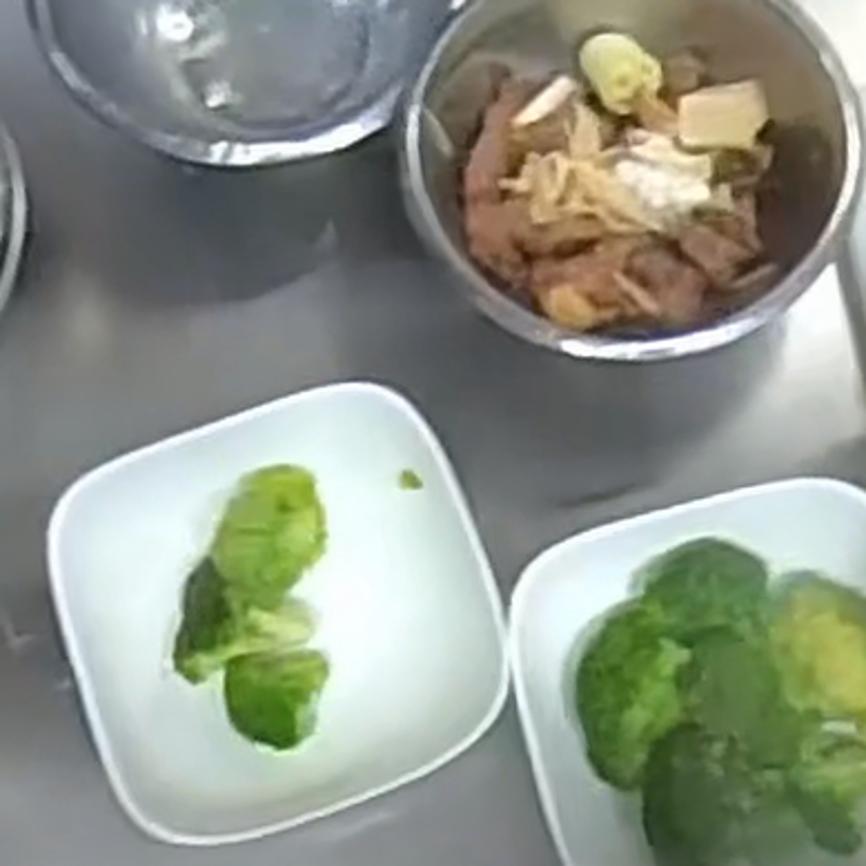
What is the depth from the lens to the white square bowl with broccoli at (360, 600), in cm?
58.2
